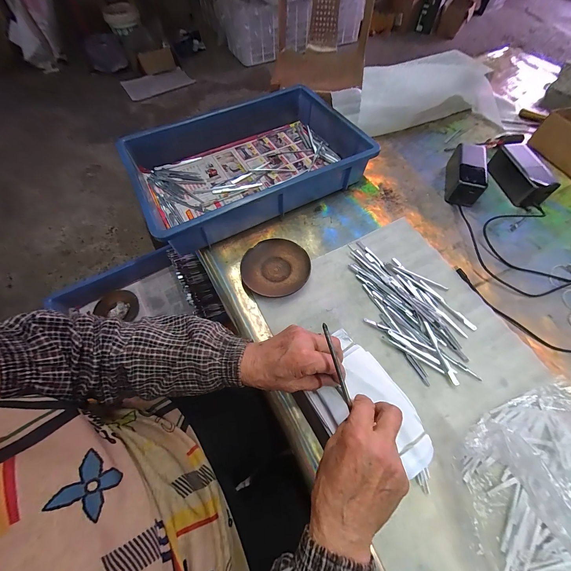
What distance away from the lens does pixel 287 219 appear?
50.3 centimetres

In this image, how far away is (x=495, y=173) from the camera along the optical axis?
0.549m

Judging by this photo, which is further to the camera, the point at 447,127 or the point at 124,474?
the point at 447,127

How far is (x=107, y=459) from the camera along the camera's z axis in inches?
8.25

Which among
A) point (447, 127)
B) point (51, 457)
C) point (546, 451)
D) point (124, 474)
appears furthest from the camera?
point (447, 127)

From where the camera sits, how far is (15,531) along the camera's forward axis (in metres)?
0.158

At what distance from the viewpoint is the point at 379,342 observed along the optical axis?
1.229ft

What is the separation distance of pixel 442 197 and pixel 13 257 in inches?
73.32

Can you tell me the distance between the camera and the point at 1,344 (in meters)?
0.229

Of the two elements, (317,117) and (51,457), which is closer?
(51,457)

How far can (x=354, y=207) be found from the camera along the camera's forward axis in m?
0.514

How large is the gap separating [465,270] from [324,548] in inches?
16.97

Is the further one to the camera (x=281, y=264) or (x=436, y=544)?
(x=281, y=264)

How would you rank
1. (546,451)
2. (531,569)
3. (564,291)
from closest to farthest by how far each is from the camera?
(531,569), (546,451), (564,291)

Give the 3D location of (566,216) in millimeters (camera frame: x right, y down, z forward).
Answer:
(550, -135, 500)

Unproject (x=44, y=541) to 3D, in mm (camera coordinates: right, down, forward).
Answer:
(-153, 163, 163)

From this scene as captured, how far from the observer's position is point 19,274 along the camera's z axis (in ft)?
4.175

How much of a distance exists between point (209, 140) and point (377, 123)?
1.352 ft

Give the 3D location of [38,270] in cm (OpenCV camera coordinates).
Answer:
(-121.5, -7.2, 125.9)

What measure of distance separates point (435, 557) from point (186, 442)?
29.9cm

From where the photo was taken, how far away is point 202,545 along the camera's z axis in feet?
0.807

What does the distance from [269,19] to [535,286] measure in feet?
8.594

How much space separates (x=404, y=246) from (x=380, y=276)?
0.288 ft
